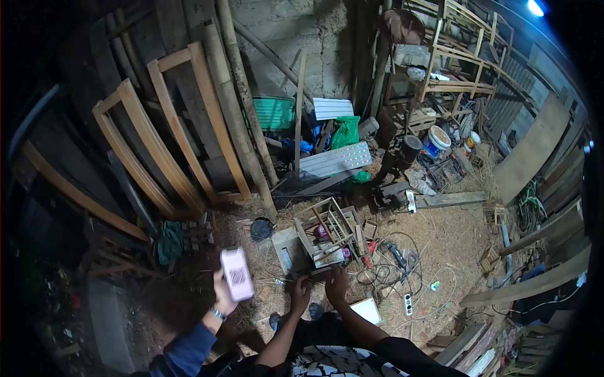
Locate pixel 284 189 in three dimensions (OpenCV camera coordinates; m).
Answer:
(-0.152, -0.018, 1.617)

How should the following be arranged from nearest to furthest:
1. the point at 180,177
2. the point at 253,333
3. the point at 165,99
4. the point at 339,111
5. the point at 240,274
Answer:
the point at 240,274 → the point at 165,99 → the point at 253,333 → the point at 180,177 → the point at 339,111

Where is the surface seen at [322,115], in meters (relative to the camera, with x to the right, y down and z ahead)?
(0.159, -0.629, 1.523)

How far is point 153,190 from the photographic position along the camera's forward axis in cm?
142.8

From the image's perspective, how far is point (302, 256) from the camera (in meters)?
1.475

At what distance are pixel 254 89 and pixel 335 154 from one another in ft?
3.257

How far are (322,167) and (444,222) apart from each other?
1.380 m

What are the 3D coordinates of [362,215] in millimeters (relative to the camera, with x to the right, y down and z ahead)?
(514, 204, 1595)

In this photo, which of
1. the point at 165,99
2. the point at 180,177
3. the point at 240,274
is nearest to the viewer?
the point at 240,274

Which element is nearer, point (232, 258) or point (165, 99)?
point (232, 258)

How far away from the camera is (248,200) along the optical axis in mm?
1735

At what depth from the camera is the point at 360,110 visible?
1.930 meters

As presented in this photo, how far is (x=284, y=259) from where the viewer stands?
1.452 metres

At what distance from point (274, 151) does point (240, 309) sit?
59.03 inches

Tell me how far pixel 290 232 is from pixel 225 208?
3.271 ft

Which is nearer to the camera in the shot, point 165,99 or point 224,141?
point 165,99

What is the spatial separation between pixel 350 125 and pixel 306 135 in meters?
0.426

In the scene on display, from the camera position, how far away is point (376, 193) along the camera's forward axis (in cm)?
154.3

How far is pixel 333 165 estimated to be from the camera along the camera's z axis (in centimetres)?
168.5

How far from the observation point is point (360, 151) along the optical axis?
167.2 centimetres

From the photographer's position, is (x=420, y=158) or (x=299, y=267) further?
(x=420, y=158)

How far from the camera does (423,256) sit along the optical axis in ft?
4.639

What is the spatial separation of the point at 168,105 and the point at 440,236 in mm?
2509
